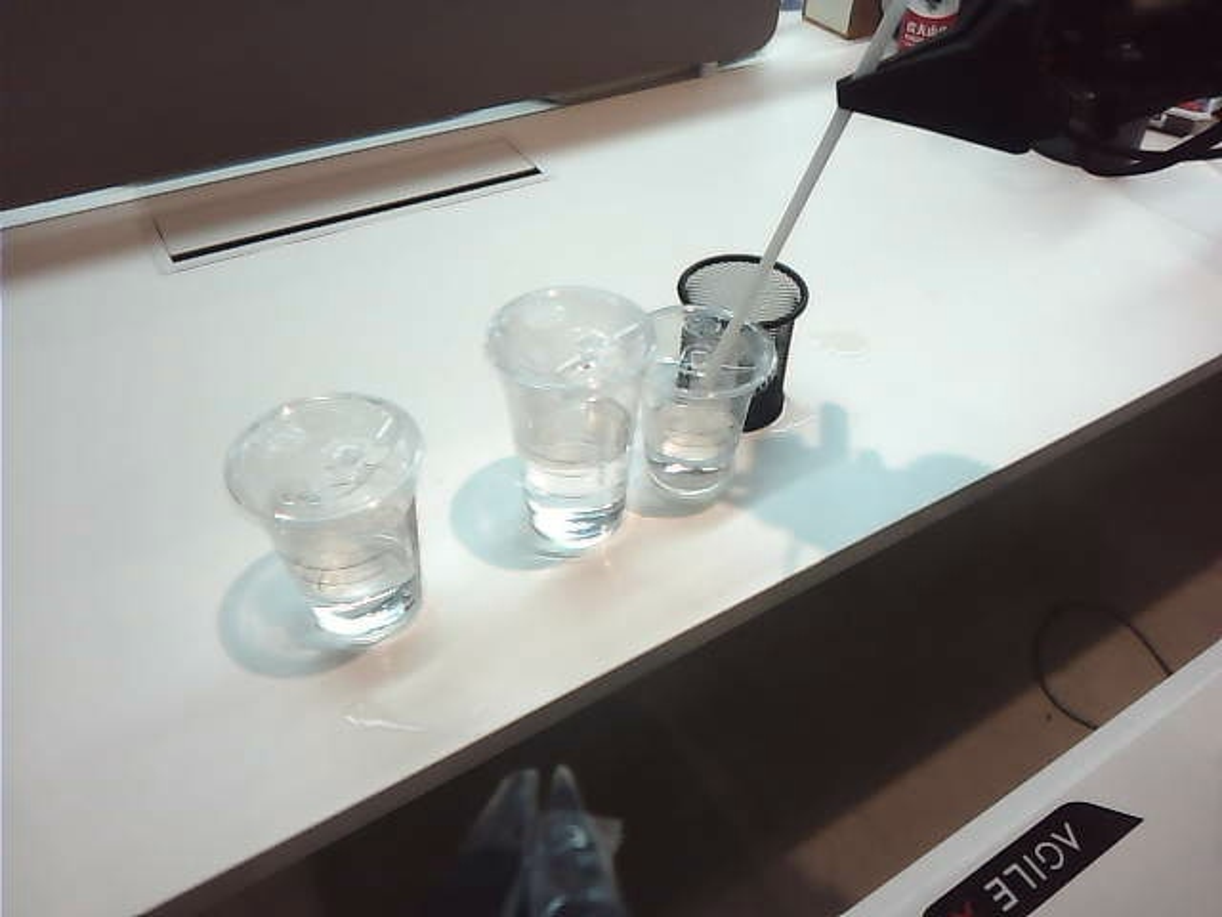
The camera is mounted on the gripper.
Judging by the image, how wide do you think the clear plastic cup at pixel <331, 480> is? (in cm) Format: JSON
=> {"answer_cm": 8.7}
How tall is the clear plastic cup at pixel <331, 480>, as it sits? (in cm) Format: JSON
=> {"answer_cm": 12.7}
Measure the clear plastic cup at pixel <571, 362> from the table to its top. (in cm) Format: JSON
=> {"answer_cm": 15.1}
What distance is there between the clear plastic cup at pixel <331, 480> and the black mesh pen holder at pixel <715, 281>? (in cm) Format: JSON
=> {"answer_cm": 32.0}
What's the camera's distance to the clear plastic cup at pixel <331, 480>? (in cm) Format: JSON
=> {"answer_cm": 43.7}
